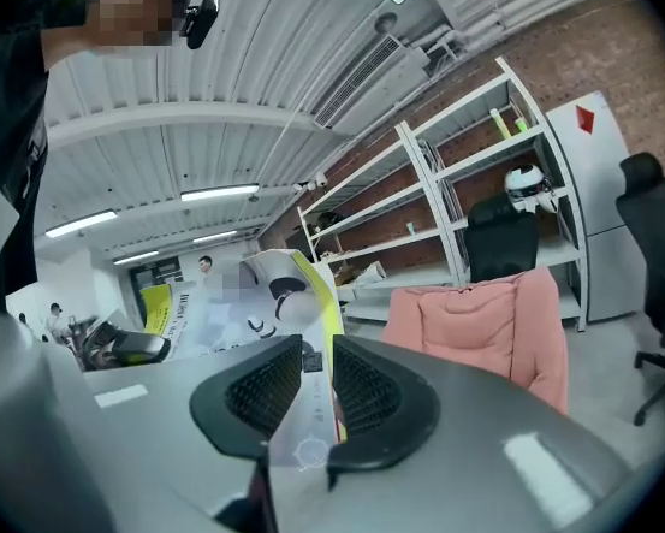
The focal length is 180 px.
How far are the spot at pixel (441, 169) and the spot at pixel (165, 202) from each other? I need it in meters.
about 4.25 metres
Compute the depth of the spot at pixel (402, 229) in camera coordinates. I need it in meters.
about 2.40 metres
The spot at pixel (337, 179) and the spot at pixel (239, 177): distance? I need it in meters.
about 1.77 metres
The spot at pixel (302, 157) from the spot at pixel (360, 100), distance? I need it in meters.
about 1.68 metres
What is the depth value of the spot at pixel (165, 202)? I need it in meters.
about 2.37 metres
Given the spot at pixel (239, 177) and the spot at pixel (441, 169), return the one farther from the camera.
the spot at pixel (239, 177)
